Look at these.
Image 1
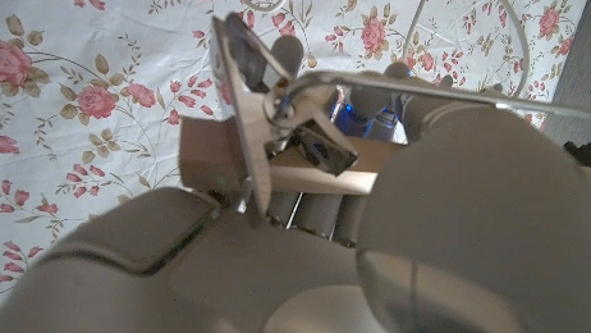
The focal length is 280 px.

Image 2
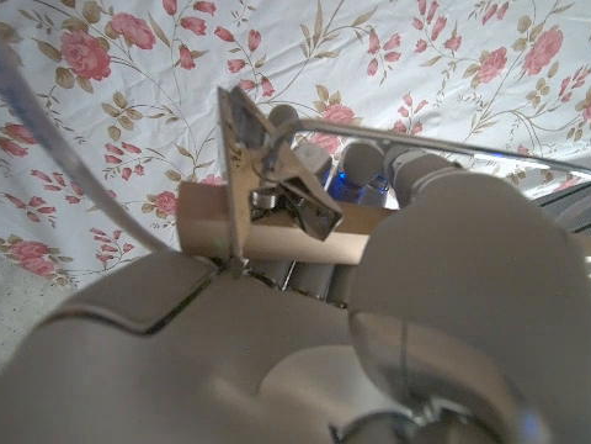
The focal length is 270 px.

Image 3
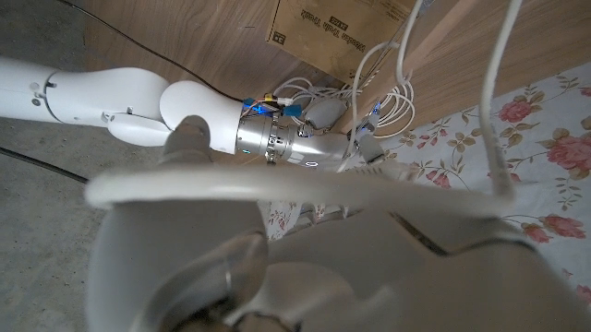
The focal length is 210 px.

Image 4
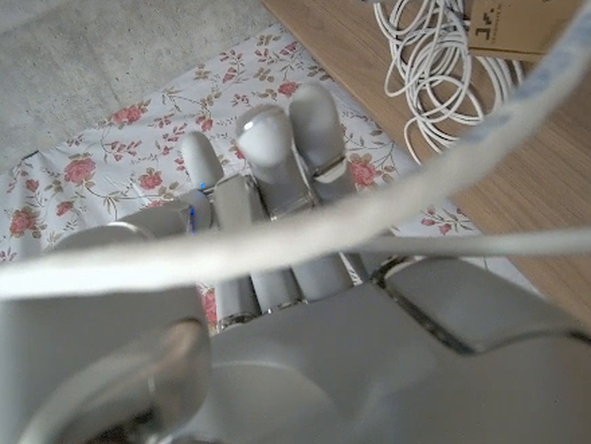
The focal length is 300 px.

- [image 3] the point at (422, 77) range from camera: 44.3cm
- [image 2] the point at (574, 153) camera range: 58.6cm
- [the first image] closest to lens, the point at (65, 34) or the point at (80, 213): The point at (65, 34)
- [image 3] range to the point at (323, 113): 30.5cm
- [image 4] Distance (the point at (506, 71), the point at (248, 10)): 77.4cm
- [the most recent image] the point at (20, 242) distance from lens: 53.8cm
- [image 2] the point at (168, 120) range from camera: 41.8cm
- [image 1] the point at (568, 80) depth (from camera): 150.7cm
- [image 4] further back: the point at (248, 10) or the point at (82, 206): The point at (248, 10)
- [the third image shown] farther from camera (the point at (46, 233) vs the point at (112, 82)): The point at (46, 233)
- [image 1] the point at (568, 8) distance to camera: 72.6cm
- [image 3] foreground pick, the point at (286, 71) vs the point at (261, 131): The point at (261, 131)
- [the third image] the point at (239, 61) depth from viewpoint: 49.3cm
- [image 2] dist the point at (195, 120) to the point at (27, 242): 37.6cm
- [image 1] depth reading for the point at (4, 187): 49.8cm
